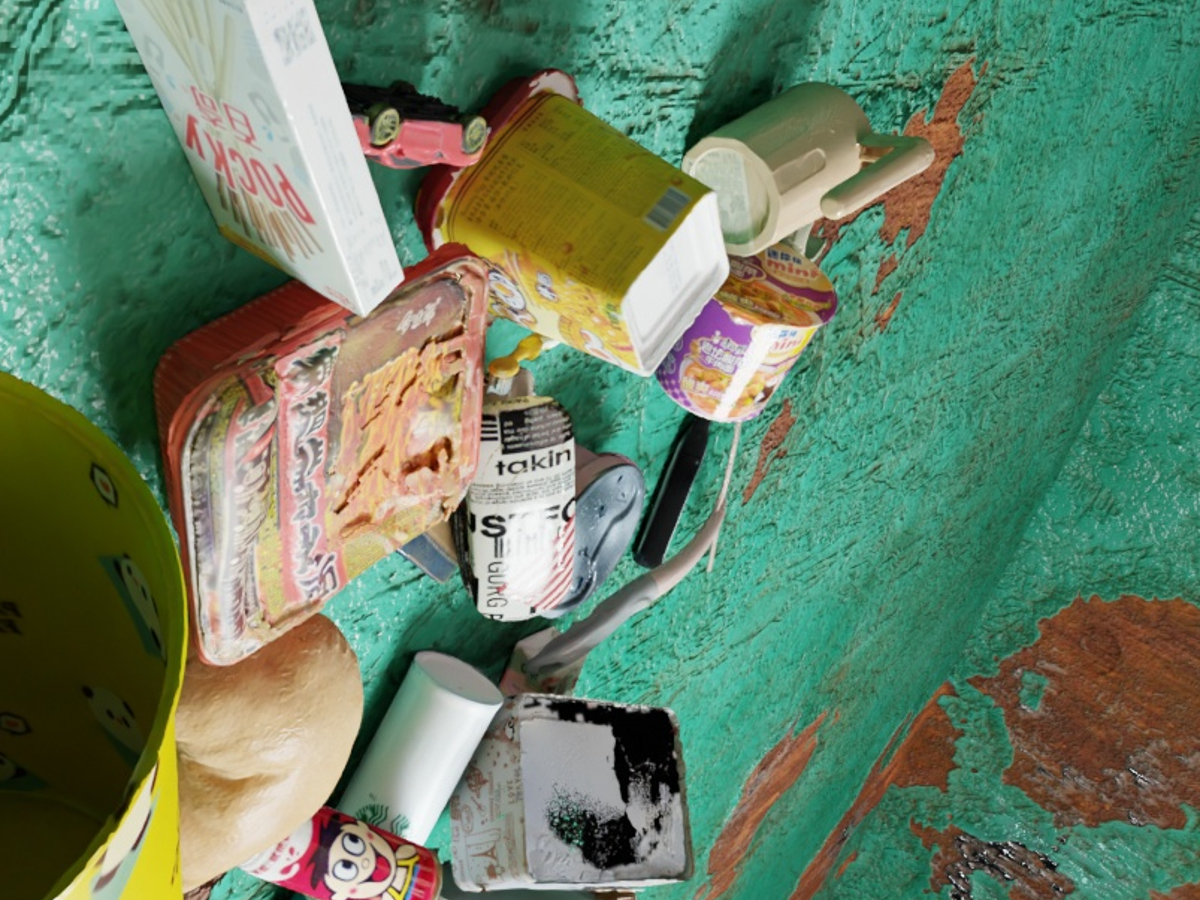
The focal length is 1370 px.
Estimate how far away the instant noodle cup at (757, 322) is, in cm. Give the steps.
Edge pixels: (804, 255), (687, 411)
Real span ≈ 13.3 cm
Span in the image = √((804 - 687)² + (411 - 255)²) = 195 px
Distance = focal length × real span / span in the image = 1370 × 13.3 / 195 = 93.4 cm
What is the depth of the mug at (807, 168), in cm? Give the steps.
Edge pixels: (727, 251), (923, 139)
Real span ≈ 14.2 cm
Span in the image = √((923 - 727)² + (251 - 139)²) = 226 px
Distance = focal length × real span / span in the image = 1370 × 14.2 / 226 = 86.1 cm
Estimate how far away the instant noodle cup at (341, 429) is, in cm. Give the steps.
Edge pixels: (466, 249), (206, 663)
Real span ≈ 22.6 cm
Span in the image = √((466 - 206)² + (663 - 249)²) = 489 px
Distance = focal length × real span / span in the image = 1370 × 22.6 / 489 = 63.3 cm
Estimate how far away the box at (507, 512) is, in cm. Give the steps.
Edge pixels: (520, 369), (510, 623)
Real span ≈ 14.6 cm
Span in the image = √((520 - 510)² + (623 - 369)²) = 254 px
Distance = focal length × real span / span in the image = 1370 × 14.6 / 254 = 78.7 cm
